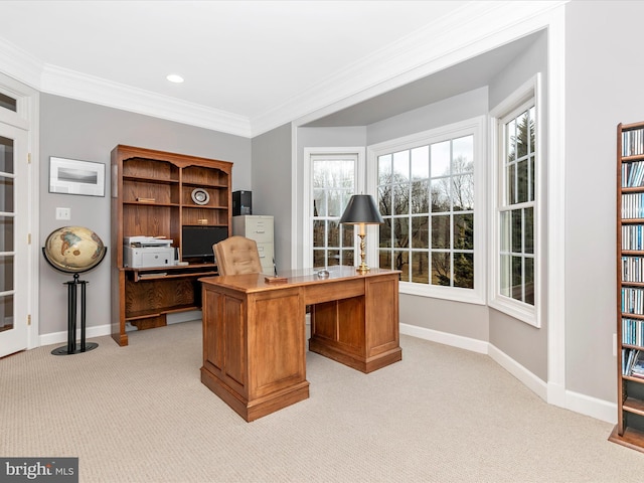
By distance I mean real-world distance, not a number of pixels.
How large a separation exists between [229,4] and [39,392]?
3183mm

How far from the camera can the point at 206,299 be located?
2.61 metres

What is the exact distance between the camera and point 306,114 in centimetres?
438

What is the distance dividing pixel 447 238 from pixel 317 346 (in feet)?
5.91

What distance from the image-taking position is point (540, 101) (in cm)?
245

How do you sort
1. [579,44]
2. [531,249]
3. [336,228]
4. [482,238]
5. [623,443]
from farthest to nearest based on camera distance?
[336,228], [482,238], [531,249], [579,44], [623,443]

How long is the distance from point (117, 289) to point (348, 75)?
3418 millimetres

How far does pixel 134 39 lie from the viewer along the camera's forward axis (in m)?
3.10

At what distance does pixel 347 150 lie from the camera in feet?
15.1

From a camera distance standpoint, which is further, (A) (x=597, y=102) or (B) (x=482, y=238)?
(B) (x=482, y=238)

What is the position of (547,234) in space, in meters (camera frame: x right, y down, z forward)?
(1.55, -0.04, 2.39)

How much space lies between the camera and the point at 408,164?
13.7 feet

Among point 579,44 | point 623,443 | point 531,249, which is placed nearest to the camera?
point 623,443

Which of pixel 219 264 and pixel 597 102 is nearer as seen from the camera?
pixel 597 102

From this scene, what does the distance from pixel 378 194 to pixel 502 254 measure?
5.61 feet

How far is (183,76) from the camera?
3830 millimetres

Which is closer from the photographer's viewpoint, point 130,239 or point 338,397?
point 338,397

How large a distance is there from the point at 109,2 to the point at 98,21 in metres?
0.33

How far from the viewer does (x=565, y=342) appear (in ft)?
7.54

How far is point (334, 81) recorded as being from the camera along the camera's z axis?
3881mm

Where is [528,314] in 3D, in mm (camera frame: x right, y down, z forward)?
(1579, 557, 2656)

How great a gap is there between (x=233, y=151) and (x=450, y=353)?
396 centimetres

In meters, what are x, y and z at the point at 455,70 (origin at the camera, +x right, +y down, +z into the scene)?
(1.17, -1.50, 3.05)
